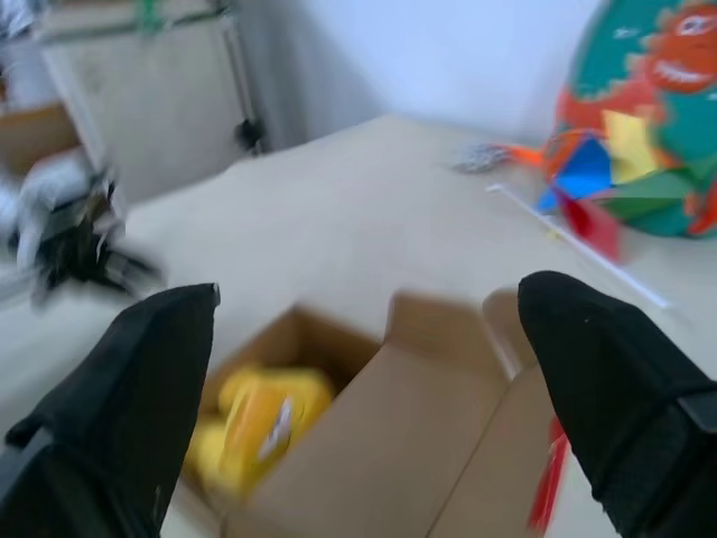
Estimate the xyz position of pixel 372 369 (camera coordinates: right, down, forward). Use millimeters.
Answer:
(17, 72, 304)

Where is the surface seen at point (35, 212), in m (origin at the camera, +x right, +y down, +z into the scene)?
(-0.231, -0.039, 0.323)

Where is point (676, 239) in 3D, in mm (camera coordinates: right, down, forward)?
(365, -28, 478)

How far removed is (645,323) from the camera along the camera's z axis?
69 millimetres

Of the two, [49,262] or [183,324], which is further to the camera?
[49,262]

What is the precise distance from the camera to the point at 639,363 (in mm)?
63

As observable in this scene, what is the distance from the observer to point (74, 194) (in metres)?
0.336

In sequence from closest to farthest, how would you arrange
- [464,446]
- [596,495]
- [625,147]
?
[596,495]
[464,446]
[625,147]

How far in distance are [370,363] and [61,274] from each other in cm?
25.4

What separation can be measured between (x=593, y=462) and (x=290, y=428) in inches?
8.63

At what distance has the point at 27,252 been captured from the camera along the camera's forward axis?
328mm

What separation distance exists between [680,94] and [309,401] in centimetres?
49.9

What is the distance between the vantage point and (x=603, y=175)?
52.2cm

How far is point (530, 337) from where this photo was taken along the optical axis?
0.098 metres

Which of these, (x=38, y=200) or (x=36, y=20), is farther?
(x=36, y=20)

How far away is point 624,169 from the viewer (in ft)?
1.652

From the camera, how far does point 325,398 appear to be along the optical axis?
289 millimetres

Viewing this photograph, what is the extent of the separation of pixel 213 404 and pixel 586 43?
612 mm

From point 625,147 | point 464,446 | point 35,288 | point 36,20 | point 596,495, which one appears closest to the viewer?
point 596,495

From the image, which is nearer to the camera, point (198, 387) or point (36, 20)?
point (198, 387)

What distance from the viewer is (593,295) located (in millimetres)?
79
